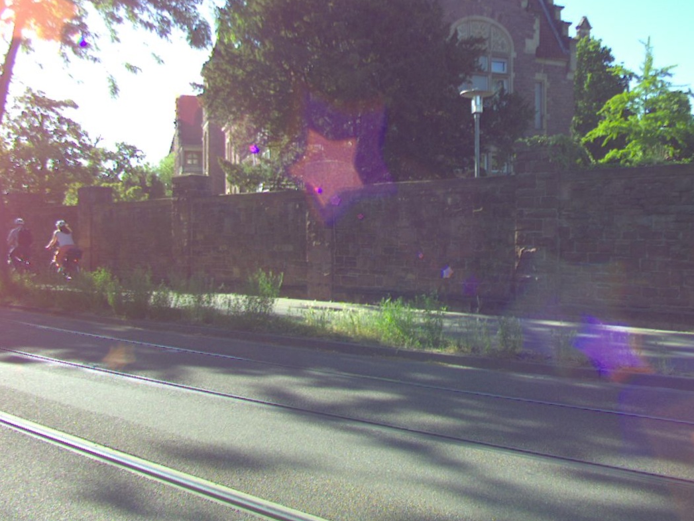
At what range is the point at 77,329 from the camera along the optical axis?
11.6 m

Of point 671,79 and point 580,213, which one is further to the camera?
point 671,79

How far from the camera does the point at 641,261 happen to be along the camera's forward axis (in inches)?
369

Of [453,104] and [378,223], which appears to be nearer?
[378,223]

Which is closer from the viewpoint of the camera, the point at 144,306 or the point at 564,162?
the point at 564,162

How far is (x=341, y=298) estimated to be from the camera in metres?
13.2

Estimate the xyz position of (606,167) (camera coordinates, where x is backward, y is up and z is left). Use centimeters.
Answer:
(-980, 137, -396)

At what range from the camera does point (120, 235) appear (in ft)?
61.3

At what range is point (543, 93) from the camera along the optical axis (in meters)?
36.6

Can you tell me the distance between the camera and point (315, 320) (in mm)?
9727

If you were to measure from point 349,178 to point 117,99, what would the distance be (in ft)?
32.3

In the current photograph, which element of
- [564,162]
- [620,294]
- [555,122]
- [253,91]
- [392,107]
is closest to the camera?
[620,294]

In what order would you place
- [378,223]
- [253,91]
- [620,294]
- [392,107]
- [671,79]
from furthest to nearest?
[671,79]
[253,91]
[392,107]
[378,223]
[620,294]

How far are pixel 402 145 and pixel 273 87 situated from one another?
13.4 ft

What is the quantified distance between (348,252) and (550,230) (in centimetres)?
433

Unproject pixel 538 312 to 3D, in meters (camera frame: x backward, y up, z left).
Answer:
(-10.39, -0.80, -3.04)

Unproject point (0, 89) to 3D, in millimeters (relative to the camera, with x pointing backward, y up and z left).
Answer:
(-15074, 3722, 7722)

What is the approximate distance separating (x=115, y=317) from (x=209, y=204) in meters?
4.60

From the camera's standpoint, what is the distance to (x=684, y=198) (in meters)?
8.98

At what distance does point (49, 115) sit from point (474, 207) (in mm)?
41562

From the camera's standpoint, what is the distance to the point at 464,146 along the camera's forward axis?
20085mm

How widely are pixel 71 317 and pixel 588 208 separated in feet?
31.3

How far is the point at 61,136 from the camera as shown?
45.5m
